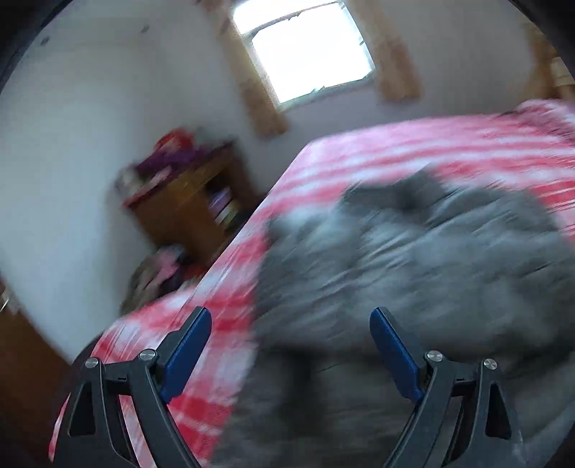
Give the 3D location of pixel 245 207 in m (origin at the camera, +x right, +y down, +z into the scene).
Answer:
(-0.442, -0.399, 2.149)

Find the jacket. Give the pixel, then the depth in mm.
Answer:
(413, 270), 218 mm

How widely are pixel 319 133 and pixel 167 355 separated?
2165mm

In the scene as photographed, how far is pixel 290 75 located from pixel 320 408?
2.32m

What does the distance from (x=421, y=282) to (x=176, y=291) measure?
153.0 cm

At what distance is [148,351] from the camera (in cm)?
6.8

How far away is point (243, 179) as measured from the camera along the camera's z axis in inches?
84.34

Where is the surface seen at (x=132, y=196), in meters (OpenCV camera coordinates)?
(-1.136, -0.370, 1.273)

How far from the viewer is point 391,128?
970 mm

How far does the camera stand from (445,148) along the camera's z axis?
0.51 m

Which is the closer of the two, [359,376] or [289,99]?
[359,376]

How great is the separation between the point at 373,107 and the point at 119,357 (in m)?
2.24

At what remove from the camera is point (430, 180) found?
297mm

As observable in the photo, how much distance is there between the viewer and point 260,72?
152.7cm

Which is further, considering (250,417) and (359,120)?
(359,120)

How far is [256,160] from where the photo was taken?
217.6 centimetres

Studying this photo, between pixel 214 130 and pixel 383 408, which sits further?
pixel 214 130

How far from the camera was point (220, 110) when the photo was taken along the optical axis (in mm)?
1883
